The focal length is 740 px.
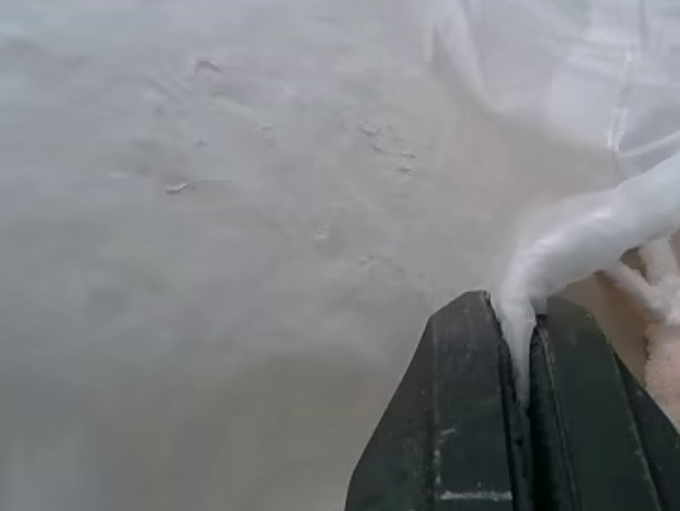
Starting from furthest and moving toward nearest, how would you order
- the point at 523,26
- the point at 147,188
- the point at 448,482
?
the point at 523,26
the point at 147,188
the point at 448,482

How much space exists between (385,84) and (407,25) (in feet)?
0.060

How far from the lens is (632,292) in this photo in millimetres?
164

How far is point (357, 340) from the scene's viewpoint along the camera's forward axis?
0.104 metres

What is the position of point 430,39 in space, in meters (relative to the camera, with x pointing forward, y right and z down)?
(0.136, 0.017, -0.040)

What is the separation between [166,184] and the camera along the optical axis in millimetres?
98

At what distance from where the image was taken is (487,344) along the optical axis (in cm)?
7.5

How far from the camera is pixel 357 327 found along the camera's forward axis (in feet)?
0.343

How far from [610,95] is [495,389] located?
0.071m

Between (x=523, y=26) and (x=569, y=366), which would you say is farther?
(x=523, y=26)

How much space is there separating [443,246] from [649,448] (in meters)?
0.057

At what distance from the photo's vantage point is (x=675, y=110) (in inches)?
4.32

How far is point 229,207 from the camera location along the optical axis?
0.102 meters

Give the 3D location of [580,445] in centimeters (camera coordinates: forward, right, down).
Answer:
(6.2, 2.1, 1.7)

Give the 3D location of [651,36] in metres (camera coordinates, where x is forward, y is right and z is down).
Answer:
(0.124, 0.055, -0.039)

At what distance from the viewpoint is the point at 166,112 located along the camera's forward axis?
0.338 ft

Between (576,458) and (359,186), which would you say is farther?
(359,186)

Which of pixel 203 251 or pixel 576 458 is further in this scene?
pixel 203 251

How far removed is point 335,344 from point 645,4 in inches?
3.50

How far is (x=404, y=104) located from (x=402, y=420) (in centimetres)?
6.9

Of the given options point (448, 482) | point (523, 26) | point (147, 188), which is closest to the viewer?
point (448, 482)

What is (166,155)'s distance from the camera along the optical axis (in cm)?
10.0
